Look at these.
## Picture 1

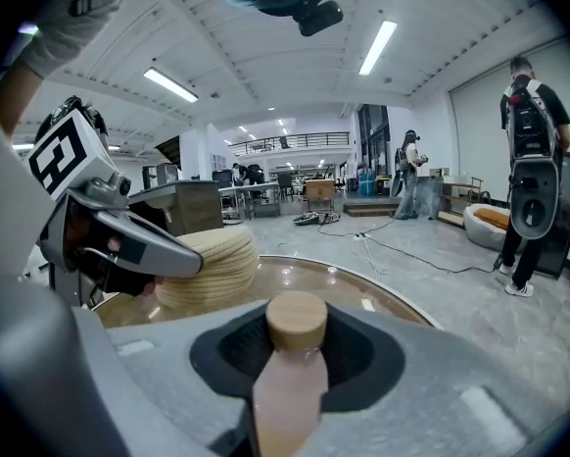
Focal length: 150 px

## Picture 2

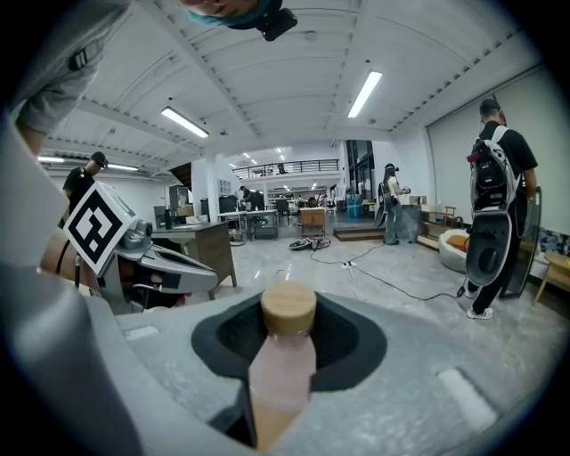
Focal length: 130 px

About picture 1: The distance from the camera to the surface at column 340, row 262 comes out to 1.17 metres.
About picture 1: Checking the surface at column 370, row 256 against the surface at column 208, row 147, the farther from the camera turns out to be the surface at column 208, row 147.
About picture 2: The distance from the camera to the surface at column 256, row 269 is 1.91 metres.
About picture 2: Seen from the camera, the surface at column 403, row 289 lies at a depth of 1.03 metres.
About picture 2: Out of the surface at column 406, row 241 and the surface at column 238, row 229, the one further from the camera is the surface at column 238, row 229.
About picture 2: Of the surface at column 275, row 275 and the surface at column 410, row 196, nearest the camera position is the surface at column 275, row 275.
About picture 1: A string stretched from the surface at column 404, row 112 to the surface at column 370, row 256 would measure 4.68 metres.
